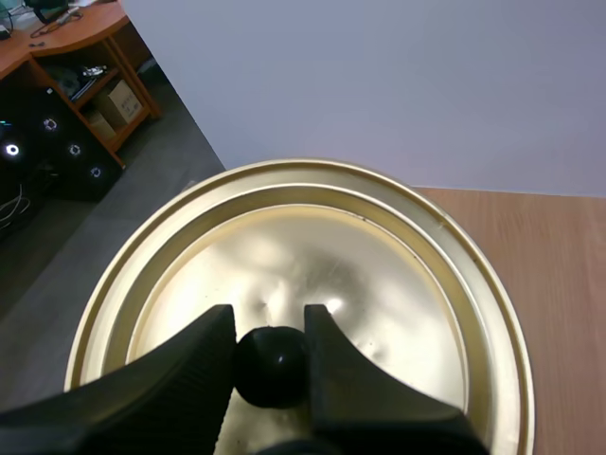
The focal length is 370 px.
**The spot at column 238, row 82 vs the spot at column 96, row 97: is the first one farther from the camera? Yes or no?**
no

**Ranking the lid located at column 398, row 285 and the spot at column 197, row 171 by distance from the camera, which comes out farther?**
the spot at column 197, row 171

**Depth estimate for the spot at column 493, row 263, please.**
~17 in

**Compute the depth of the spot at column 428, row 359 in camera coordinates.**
~5 in

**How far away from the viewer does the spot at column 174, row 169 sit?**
~76 in

